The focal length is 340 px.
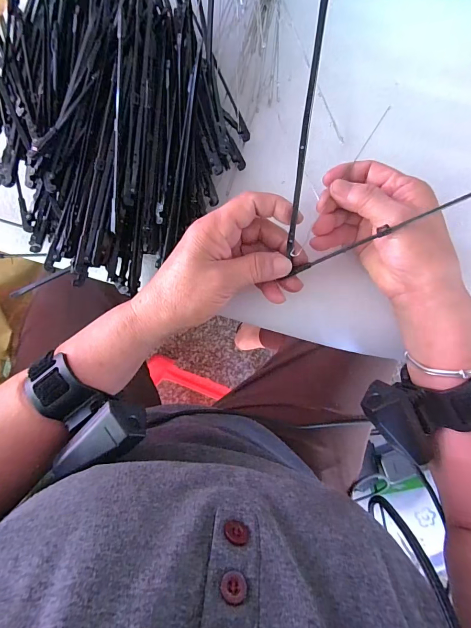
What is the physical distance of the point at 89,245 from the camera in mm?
258

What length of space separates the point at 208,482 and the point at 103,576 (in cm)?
7.4

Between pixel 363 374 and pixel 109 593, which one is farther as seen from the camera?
pixel 363 374

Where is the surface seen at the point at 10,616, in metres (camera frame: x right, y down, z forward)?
(-0.091, 0.122, 0.146)

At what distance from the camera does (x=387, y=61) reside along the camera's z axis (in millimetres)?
319

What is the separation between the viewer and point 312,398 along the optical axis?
44.2 cm

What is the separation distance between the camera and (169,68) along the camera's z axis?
0.268 metres

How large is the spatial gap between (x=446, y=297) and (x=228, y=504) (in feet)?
0.653

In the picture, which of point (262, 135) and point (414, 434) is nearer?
point (414, 434)

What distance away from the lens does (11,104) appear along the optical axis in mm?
268

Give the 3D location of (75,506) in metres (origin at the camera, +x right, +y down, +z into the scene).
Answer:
(-0.084, 0.101, 0.185)

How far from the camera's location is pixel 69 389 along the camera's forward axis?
24.6cm

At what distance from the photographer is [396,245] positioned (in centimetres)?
23.7

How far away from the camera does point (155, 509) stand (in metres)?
0.189

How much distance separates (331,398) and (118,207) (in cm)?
32.9

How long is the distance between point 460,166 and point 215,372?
80.6 cm

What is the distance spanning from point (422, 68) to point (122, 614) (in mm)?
464

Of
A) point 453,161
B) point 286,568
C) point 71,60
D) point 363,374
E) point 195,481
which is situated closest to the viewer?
point 286,568

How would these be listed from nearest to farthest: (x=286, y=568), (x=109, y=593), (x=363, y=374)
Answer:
(x=109, y=593) → (x=286, y=568) → (x=363, y=374)

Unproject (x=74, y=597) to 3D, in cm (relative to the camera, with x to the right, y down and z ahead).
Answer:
(-6.6, 11.6, 14.7)

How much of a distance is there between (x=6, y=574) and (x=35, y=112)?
0.304 m

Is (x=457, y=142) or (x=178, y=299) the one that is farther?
(x=457, y=142)

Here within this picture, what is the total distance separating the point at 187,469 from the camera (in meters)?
0.225
